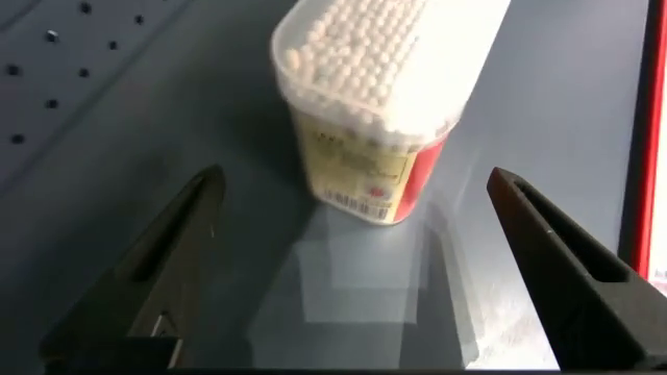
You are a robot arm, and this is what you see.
sensor-to-surface at (x=590, y=178) distance ... 6.4 in
the surface at (x=631, y=30) observed depth ... 7.8 in
the surface at (x=615, y=173) depth (from camera) ... 6.5 in
the surface at (x=400, y=24) z-depth ... 4.3 in
3D distance between the surface at (x=400, y=24) and the surface at (x=631, y=30) ... 7.1 in
